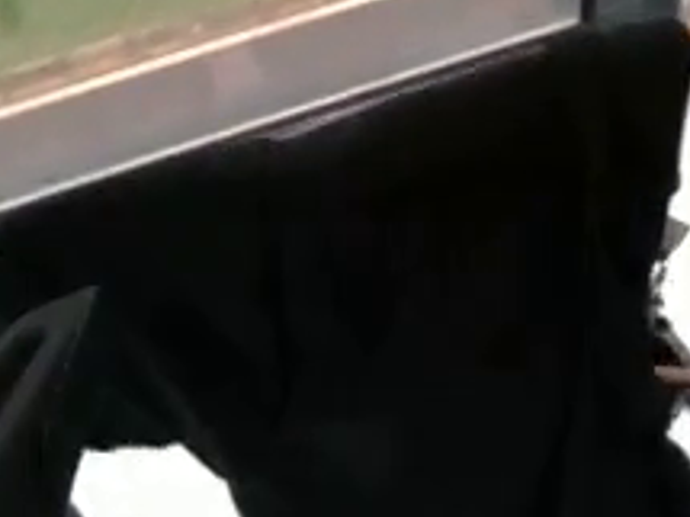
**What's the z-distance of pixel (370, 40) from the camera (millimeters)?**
I'd estimate 1553mm.

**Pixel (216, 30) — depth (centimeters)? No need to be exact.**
Looks like 146cm.

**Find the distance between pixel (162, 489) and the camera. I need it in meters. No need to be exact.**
About 1.26m.

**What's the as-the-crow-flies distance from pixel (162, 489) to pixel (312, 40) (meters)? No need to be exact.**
Roughly 0.67m in a straight line.

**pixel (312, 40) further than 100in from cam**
no

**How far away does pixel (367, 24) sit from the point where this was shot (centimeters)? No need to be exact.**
Estimated at 154cm.

